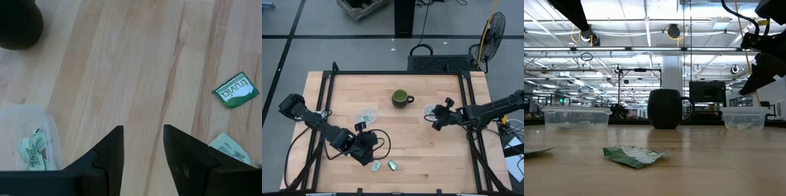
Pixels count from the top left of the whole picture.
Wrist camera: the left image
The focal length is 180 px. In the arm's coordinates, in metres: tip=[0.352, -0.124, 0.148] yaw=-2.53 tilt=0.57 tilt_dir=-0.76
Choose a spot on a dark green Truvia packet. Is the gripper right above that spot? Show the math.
Dark green Truvia packet: at (236, 89)
Spot straight below the gripper: (147, 134)
Error right in the image ≈ 0.129 m
Error up in the image ≈ 0.062 m
Image right, in the arm's axes = (cos(yaw), sin(yaw)) = (cos(-2.53), sin(-2.53)) = (-0.819, -0.574)
Image up, in the arm's axes = (-sin(yaw), cos(yaw)) = (0.574, -0.819)
Move = error right × image right + error up × image up = 0.129 × (-0.819, -0.574) + 0.062 × (0.574, -0.819) = (-0.070, -0.125) m
Target = tip + move = (0.352, -0.124) + (-0.070, -0.125) = (0.282, -0.249) m
Distance to move = √((-0.070)² + (-0.125)²) = 0.143 m
Lined up (within 0.02 m)? 0.143 ≥ 0.02, so no
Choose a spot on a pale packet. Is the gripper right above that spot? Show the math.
Pale packet: at (229, 147)
Spot straight below the gripper: (147, 134)
Error right in the image ≈ 0.110 m
Error up in the image ≈ -0.017 m
Image right, in the arm's axes = (cos(yaw), sin(yaw)) = (cos(-2.53), sin(-2.53)) = (-0.819, -0.574)
Image up, in the arm's axes = (-sin(yaw), cos(yaw)) = (0.574, -0.819)
Move = error right × image right + error up × image up = 0.110 × (-0.819, -0.574) + (-0.017) × (0.574, -0.819) = (-0.100, -0.049) m
Target = tip + move = (0.352, -0.124) + (-0.100, -0.049) = (0.252, -0.173) m
Distance to move = √((-0.100)² + (-0.049)²) = 0.111 m
Lined up (within 0.02 m)? 0.111 ≥ 0.02, so no
